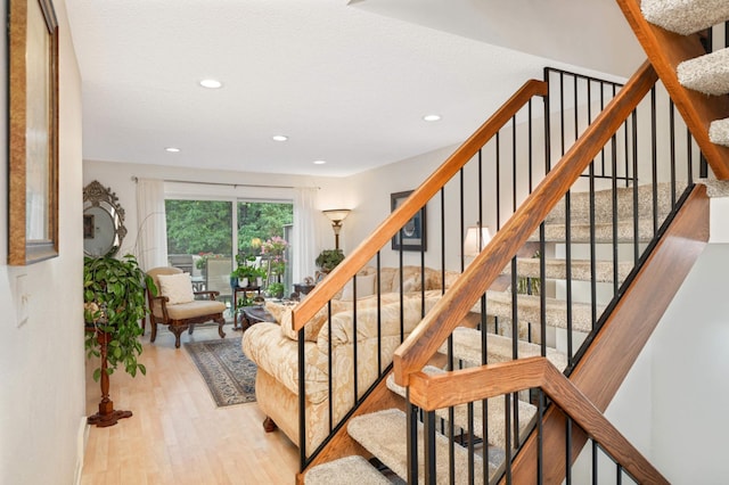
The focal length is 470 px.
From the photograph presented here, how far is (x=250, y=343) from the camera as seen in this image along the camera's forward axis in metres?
3.16

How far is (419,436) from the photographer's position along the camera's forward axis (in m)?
2.02

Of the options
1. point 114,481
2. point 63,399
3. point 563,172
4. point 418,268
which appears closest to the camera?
point 563,172

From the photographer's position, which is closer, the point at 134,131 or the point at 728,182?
the point at 728,182

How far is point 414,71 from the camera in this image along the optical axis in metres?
2.88

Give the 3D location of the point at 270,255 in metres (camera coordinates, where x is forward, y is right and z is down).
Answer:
(6.98, -1.40, 0.20)

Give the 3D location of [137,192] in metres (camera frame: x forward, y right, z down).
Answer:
(6.02, -2.92, -0.64)

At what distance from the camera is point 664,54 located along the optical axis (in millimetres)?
1631

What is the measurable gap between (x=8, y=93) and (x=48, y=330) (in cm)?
89

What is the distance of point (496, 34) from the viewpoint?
2.50 m

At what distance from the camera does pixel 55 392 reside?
1614 mm

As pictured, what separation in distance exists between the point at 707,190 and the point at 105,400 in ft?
12.1

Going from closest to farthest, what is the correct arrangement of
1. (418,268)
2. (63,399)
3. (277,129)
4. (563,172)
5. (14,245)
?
1. (14,245)
2. (563,172)
3. (63,399)
4. (277,129)
5. (418,268)

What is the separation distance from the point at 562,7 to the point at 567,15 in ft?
0.23

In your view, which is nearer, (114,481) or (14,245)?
(14,245)

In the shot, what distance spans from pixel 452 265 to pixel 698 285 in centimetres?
265

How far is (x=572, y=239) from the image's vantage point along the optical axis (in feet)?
7.96

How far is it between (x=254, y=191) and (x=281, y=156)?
1464 mm

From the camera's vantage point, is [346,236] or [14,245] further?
[346,236]

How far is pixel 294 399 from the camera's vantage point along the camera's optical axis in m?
2.63

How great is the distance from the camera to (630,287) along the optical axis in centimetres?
177

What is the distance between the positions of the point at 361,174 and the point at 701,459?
17.0 feet

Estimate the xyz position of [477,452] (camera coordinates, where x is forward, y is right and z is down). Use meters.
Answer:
(2.80, 0.68, 1.26)
